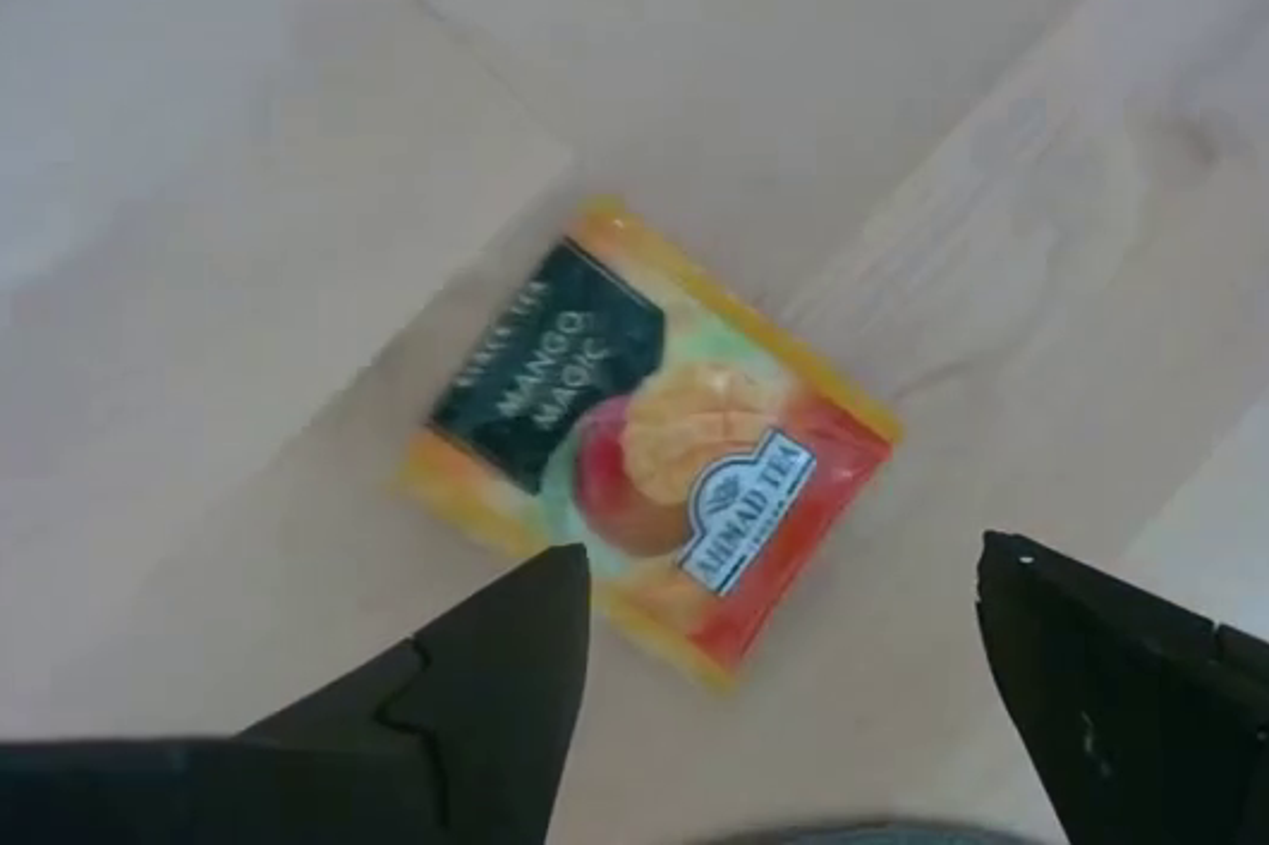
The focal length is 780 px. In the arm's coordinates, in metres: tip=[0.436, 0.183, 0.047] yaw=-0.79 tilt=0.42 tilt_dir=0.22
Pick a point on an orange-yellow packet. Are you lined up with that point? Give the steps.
Orange-yellow packet: pixel (645, 429)
Spot straight below the gripper: (710, 520)
Error right in the picture ≈ -0.013 m
Error up in the picture ≈ 0.018 m
Picture right, in the arm's axes = (cos(yaw), sin(yaw)) = (cos(-0.79), sin(-0.79)) = (0.704, -0.710)
Picture up, in the arm's axes = (-sin(yaw), cos(yaw)) = (0.710, 0.704)
Move = error right × picture right + error up × picture up = -0.013 × (0.704, -0.710) + 0.018 × (0.710, 0.704) = (0.004, 0.022) m
New position = tip + move = (0.436, 0.183) + (0.004, 0.022) = (0.440, 0.205) m
Length of the move = √(0.004² + 0.022²) = 0.022 m
Lined up (within 0.02 m)? 0.022 ≥ 0.02, so no
